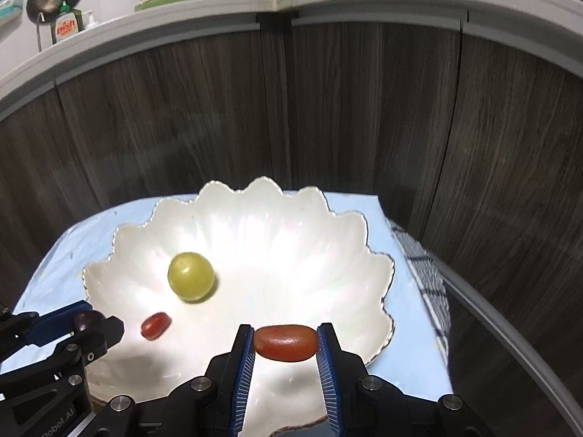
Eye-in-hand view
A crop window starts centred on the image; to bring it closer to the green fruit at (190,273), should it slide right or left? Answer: left
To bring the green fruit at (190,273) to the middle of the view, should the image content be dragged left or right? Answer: right
